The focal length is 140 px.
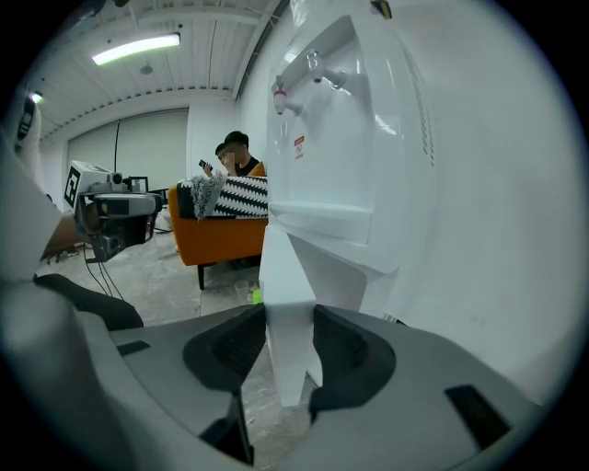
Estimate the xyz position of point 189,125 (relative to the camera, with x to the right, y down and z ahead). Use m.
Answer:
(-2.069, -2.258, 1.950)

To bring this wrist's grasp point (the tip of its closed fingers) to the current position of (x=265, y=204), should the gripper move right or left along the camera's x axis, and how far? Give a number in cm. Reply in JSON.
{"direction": "left", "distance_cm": 12.0}

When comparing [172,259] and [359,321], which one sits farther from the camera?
[172,259]

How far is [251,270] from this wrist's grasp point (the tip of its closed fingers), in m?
0.804

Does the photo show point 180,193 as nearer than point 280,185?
No

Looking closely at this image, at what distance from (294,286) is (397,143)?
0.501 feet

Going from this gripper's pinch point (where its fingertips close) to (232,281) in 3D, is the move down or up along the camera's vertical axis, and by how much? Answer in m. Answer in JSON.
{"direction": "down", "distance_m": 0.201}

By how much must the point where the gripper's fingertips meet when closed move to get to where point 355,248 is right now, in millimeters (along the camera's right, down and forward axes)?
(77, -41, 39)

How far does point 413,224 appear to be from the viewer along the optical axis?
0.116 meters

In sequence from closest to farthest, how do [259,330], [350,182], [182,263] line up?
[259,330] → [350,182] → [182,263]

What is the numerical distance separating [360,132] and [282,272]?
0.186 metres

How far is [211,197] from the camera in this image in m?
0.533

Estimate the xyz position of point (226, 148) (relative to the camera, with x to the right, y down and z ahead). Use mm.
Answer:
(-558, -764, 1007)

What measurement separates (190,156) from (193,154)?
3.05 inches

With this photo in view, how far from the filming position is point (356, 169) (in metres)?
0.155

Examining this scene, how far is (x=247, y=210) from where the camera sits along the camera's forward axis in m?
0.610

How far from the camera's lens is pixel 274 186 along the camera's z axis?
12.40 inches

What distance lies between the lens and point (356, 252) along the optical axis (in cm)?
14.6

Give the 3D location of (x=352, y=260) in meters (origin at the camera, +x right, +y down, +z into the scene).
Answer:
(0.069, 0.027, 0.153)

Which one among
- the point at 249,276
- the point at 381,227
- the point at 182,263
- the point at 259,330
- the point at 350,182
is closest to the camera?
the point at 259,330

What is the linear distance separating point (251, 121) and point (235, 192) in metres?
1.721

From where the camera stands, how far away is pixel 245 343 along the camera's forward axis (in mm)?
71

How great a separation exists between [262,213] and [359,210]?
55.4 centimetres

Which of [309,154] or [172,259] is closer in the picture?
[309,154]

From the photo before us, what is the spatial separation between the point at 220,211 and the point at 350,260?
573 mm

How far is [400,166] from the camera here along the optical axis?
0.094 metres

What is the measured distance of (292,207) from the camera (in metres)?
0.218
